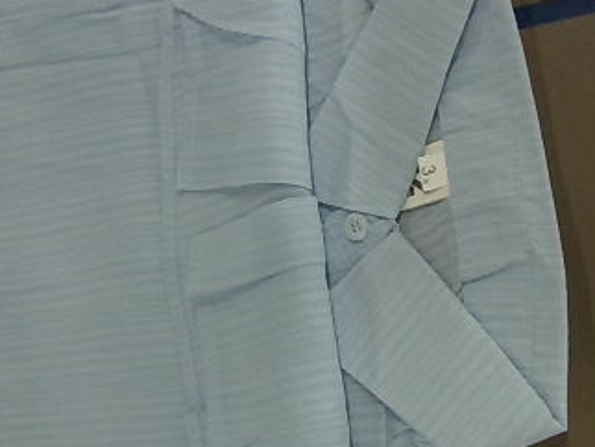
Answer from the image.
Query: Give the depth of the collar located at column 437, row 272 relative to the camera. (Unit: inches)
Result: 13.8
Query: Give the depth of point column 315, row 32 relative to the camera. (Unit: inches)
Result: 15.7
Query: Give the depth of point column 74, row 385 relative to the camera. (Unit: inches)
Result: 17.1
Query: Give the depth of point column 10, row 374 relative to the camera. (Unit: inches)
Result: 17.8
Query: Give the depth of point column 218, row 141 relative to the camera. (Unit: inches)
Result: 16.0
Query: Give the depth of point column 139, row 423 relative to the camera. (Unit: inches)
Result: 16.2
